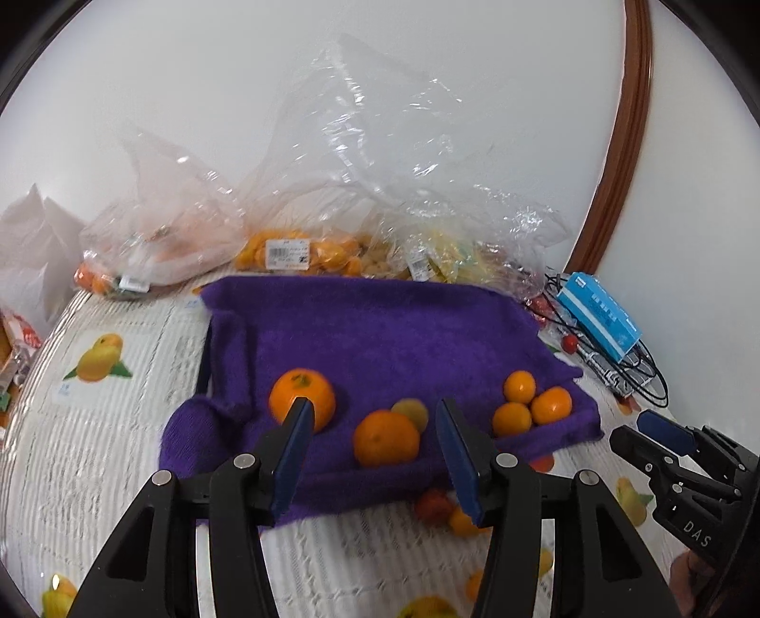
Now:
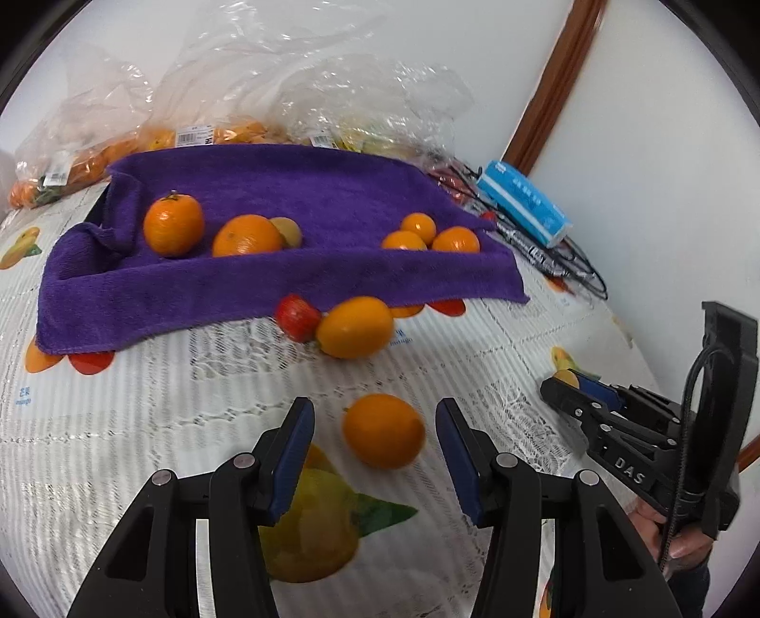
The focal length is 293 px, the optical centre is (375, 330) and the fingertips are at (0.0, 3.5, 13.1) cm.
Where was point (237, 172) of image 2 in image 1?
[341, 308]
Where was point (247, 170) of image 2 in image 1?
[351, 307]
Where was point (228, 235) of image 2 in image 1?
[371, 439]
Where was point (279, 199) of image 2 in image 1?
[389, 349]
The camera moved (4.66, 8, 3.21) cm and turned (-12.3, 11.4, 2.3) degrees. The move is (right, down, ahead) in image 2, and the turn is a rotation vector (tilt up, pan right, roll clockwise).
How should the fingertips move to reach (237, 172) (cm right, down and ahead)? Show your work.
Same point in image 1: (341, 308)
Lens distortion: too large to triangulate
Estimated depth ≈ 24.5 cm
Right of the camera ≈ -14.2 cm
Down from the camera ≈ -16.2 cm
Offset = (right, down, depth) - fingertips = (-14.2, -16.2, 24.5) - (0.0, 3.5, 13.1) = (-14.2, -19.7, 11.4) cm
Between the fingers? no
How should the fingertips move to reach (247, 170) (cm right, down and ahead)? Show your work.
Same point in image 1: (351, 307)
Lens distortion: too large to triangulate
Estimated depth ≈ 25.0 cm
Right of the camera ≈ -13.2 cm
Down from the camera ≈ -16.5 cm
Offset = (right, down, depth) - fingertips = (-13.2, -16.5, 25.0) - (0.0, 3.5, 13.1) = (-13.2, -20.0, 11.9) cm
Between the fingers? no
